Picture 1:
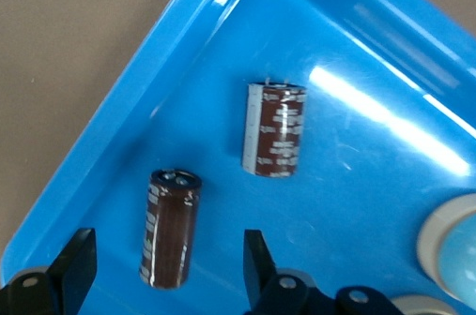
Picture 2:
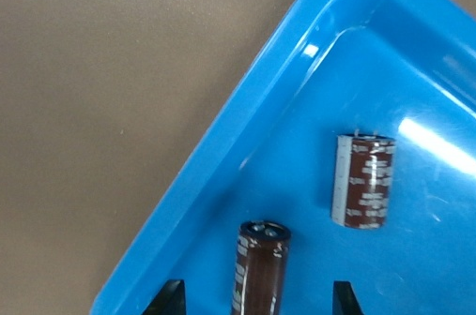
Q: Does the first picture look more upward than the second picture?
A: no
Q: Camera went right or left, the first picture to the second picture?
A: left
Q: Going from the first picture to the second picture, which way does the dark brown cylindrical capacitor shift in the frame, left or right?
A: right
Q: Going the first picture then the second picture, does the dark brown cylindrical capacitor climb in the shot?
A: no
